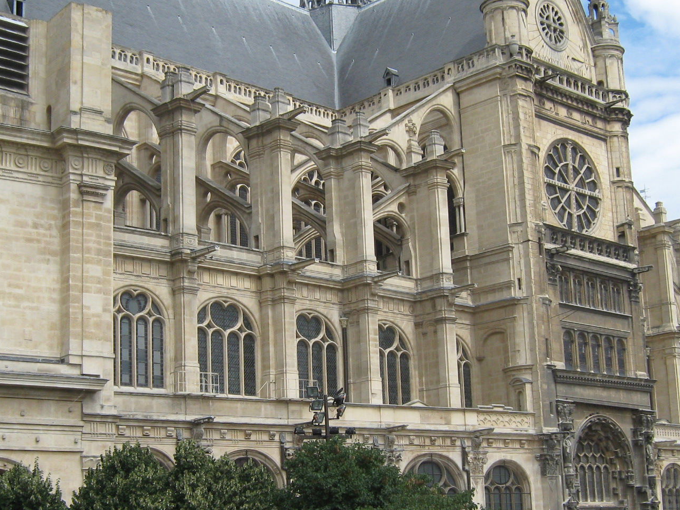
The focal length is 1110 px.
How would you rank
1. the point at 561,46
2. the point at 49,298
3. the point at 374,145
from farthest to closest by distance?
the point at 561,46 > the point at 374,145 > the point at 49,298

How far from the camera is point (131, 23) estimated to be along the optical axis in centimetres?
4402

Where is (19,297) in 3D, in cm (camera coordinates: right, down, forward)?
(-766, 102, 2634)

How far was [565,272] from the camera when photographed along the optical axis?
144 ft

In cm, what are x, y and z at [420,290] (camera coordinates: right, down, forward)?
(283, 126, 3931)

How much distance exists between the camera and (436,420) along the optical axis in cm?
3589

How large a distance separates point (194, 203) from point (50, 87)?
20.2 ft

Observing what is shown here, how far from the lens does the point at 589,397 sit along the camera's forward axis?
140 feet

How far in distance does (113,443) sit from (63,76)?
367 inches

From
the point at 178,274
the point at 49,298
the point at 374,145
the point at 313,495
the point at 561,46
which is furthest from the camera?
the point at 561,46

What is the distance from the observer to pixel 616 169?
50.0 metres

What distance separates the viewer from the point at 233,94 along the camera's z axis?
45338mm

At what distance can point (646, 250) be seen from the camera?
5418 cm

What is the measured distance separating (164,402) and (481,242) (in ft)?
60.6

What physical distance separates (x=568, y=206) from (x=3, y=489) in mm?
30924

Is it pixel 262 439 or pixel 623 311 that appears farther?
pixel 623 311

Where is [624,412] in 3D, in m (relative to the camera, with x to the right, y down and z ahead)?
(11.29, 6.26, 44.38)

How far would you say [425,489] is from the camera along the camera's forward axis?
22.4 metres

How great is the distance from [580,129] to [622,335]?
30.2 feet

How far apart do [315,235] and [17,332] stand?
15.9 m

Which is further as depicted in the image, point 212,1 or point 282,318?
point 212,1

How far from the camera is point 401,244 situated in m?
41.6

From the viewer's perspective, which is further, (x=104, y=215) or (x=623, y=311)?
(x=623, y=311)
